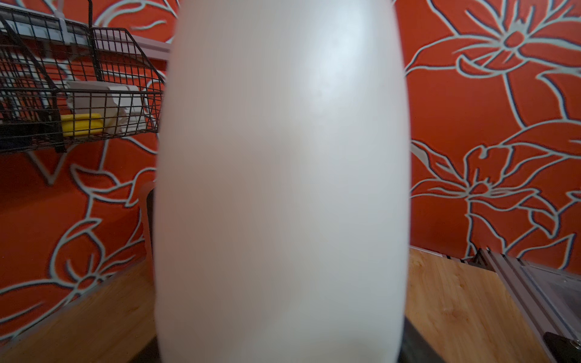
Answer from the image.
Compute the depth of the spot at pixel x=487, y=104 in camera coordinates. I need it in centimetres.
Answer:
45.0
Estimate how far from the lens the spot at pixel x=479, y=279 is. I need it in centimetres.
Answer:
43.8
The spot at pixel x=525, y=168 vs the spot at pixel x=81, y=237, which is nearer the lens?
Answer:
spot at pixel x=81, y=237
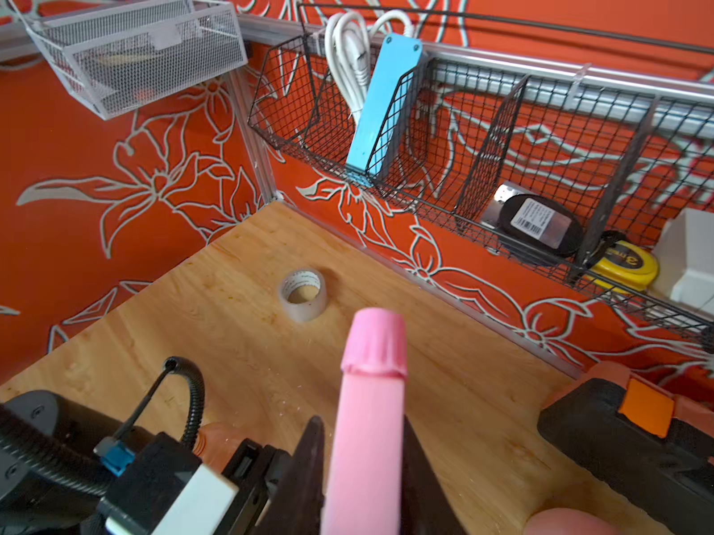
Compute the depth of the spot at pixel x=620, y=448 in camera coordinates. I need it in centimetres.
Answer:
31.8
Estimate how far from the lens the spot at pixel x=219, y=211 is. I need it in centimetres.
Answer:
80.0
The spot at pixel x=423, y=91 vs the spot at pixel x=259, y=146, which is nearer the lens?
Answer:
spot at pixel x=423, y=91
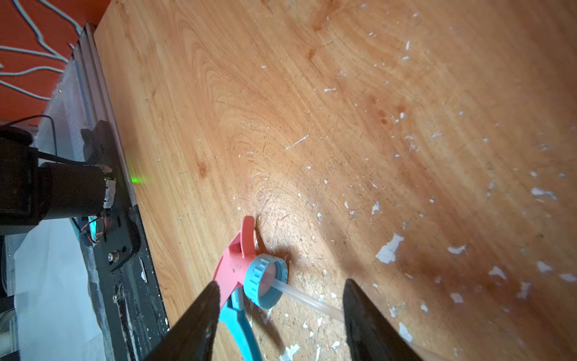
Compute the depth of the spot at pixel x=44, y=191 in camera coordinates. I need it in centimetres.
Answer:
21.5
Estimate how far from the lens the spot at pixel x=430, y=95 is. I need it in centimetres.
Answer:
12.1
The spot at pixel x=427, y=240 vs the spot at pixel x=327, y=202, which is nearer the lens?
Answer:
spot at pixel x=427, y=240
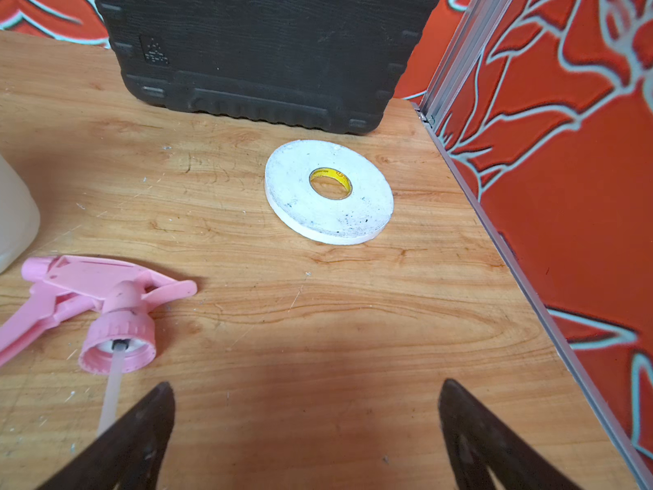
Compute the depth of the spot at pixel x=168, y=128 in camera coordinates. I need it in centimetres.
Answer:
25.8
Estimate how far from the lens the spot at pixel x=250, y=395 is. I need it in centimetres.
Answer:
14.8
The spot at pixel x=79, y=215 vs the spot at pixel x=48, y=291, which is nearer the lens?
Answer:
spot at pixel x=48, y=291
